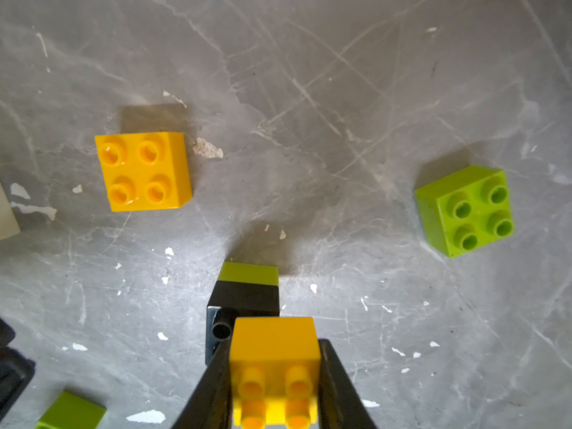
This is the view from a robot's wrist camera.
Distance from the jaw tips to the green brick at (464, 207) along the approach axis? 39 millimeters along the approach axis.
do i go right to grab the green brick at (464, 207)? Yes
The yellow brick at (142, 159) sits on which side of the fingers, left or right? Left, no doubt.
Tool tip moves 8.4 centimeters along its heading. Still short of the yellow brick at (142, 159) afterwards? No
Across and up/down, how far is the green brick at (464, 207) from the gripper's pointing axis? The sideways and vertical offset from the gripper's axis to the green brick at (464, 207) is 87 millimeters right and 41 millimeters up.
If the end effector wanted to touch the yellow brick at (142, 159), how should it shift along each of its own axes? Move the gripper 54 millimeters left, 63 millimeters up and 35 millimeters forward.
